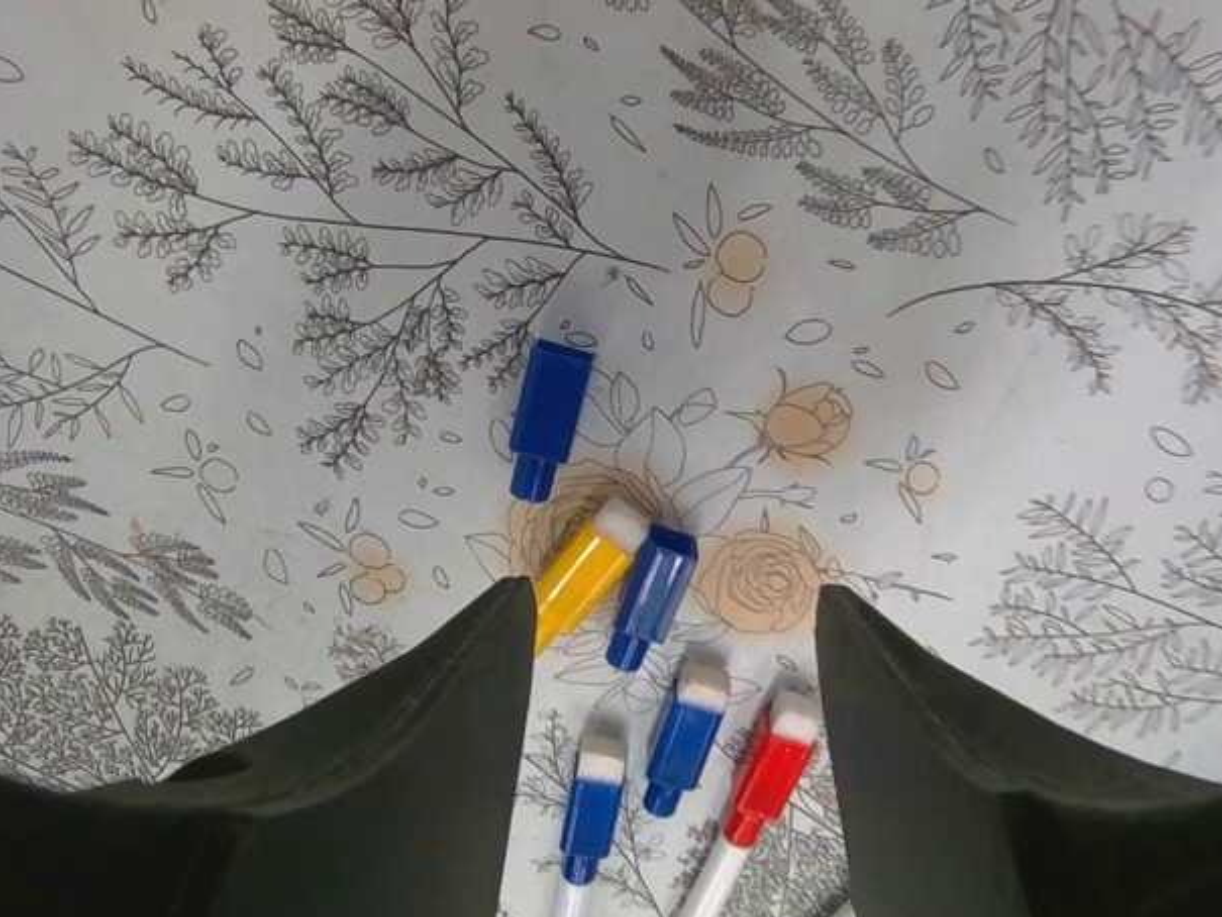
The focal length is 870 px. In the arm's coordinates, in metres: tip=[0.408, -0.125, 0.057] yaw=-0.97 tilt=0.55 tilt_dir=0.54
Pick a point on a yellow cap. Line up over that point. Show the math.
Yellow cap: at (596, 556)
Where the gripper would land: (675, 506)
Offset right in the image: about -0.018 m
Offset up in the image: about -0.007 m
Image right, in the arm's axes = (cos(yaw), sin(yaw)) = (cos(-0.97), sin(-0.97)) = (0.565, -0.825)
Image up, in the arm's axes = (-sin(yaw), cos(yaw)) = (0.825, 0.565)
Move = offset right * image right + offset up * image up = -0.018 * (0.565, -0.825) + (-0.007) * (0.825, 0.565) = (-0.016, 0.011) m
Target = tip + move = (0.408, -0.125) + (-0.016, 0.011) = (0.392, -0.114) m
Distance to move = sqrt((-0.016)^2 + 0.011^2) = 0.019 m
Lined up to begin with (within 0.02 m)? 0.019 < 0.02, so yes
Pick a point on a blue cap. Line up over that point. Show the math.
Blue cap: at (560, 364)
Where the gripper would land: (675, 506)
Offset right in the image: about -0.024 m
Offset up in the image: about 0.034 m
Image right, in the arm's axes = (cos(yaw), sin(yaw)) = (cos(-0.97), sin(-0.97)) = (0.565, -0.825)
Image up, in the arm's axes = (-sin(yaw), cos(yaw)) = (0.825, 0.565)
Move = offset right * image right + offset up * image up = -0.024 * (0.565, -0.825) + 0.034 * (0.825, 0.565) = (0.014, 0.039) m
Target = tip + move = (0.408, -0.125) + (0.014, 0.039) = (0.422, -0.086) m
Distance to move = sqrt(0.014^2 + 0.039^2) = 0.041 m
Lined up to begin with (within 0.02 m)? 0.041 >= 0.02, so no
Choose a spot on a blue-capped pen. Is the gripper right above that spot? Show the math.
Blue-capped pen: at (691, 718)
Where the gripper would land: (675, 506)
Offset right in the image: about 0.003 m
Offset up in the image: about -0.048 m
Image right, in the arm's axes = (cos(yaw), sin(yaw)) = (cos(-0.97), sin(-0.97)) = (0.565, -0.825)
Image up, in the arm's axes = (-sin(yaw), cos(yaw)) = (0.825, 0.565)
Move = offset right * image right + offset up * image up = 0.003 * (0.565, -0.825) + (-0.048) * (0.825, 0.565) = (-0.038, -0.030) m
Target = tip + move = (0.408, -0.125) + (-0.038, -0.030) = (0.370, -0.155) m
Distance to move = sqrt((-0.038)^2 + (-0.030)^2) = 0.048 m
Lined up (within 0.02 m)? 0.048 >= 0.02, so no
